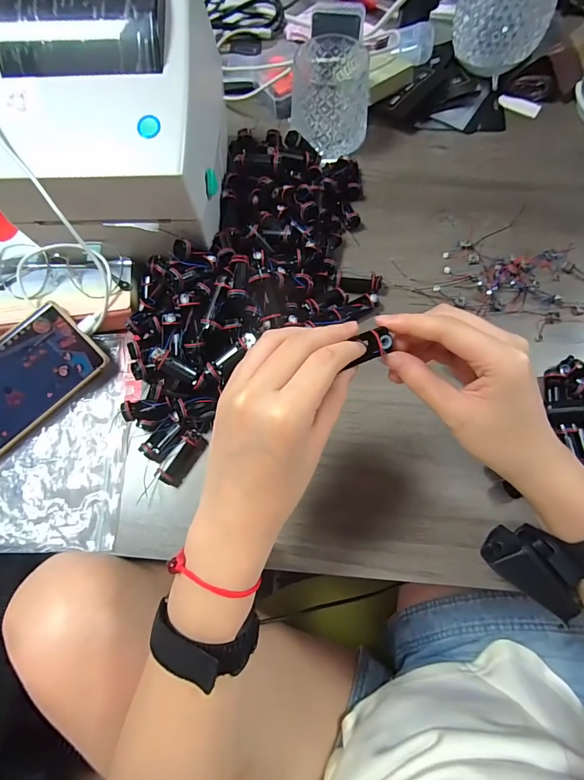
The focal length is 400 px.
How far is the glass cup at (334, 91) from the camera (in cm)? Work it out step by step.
Edge pixels: (334, 35), (326, 161)
Actual size ~ 14.1 cm
Size in the image = sqrt((334 - 326)**2 + (161 - 35)**2) = 126 px
Depth = focal length * actual size / size in the image = 400 * 14.1 / 126 = 44.8 cm
